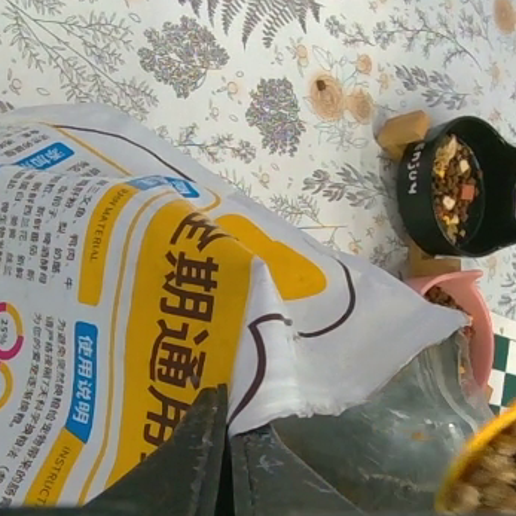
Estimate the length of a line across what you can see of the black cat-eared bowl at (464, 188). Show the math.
True size ≈ 12.6 cm
Opposite edges: (466, 116), (466, 256)
Size in the image = 256 − 116 = 140 px
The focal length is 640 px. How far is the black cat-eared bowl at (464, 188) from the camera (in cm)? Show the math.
Depth = focal length × true size / size in the image = 640 × 12.6 / 140 = 57.6 cm
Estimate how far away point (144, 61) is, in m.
0.444
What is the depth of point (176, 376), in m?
0.163
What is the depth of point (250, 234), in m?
0.175
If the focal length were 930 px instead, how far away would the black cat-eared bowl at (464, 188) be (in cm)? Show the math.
Depth = focal length × true size / size in the image = 930 × 12.6 / 140 = 83.7 cm
